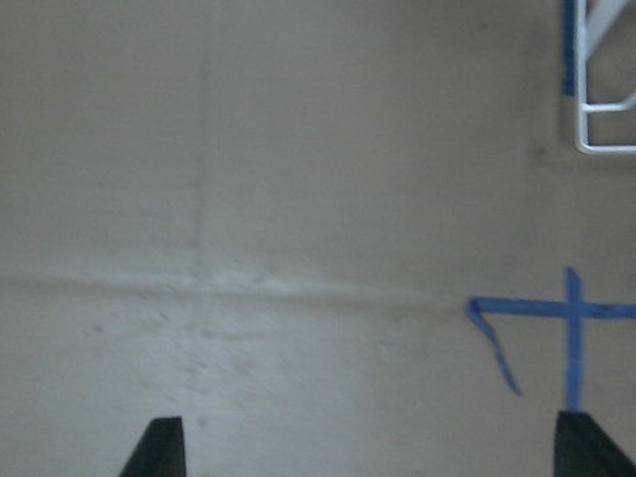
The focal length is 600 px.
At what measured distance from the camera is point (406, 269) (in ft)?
1.323

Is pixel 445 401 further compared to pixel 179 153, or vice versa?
pixel 179 153

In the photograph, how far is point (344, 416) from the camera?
411 mm

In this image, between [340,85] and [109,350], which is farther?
[109,350]

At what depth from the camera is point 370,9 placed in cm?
41.2

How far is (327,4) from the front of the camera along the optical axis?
41.9 centimetres

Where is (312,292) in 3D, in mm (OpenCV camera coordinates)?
(-4, 37, 417)

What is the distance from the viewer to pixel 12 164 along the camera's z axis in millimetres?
470

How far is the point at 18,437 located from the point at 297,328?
0.232 meters

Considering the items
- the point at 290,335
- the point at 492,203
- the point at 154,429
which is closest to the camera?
the point at 154,429

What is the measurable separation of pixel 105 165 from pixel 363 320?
0.736 feet

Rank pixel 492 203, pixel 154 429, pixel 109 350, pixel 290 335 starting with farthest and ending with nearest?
pixel 109 350
pixel 290 335
pixel 492 203
pixel 154 429

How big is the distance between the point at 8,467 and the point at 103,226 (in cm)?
19.5

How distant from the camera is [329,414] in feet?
1.354

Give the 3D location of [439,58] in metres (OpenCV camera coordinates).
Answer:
(0.082, -0.122, 0.401)

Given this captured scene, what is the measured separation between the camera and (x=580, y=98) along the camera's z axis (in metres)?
0.377

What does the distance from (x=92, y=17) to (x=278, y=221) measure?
0.218 m

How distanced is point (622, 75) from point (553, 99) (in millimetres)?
44

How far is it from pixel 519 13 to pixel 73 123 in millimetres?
332

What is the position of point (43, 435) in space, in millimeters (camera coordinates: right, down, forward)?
(-204, 146, 460)

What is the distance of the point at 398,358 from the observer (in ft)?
1.323

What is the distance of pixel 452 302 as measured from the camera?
15.61 inches

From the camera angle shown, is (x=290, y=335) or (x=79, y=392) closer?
(x=290, y=335)
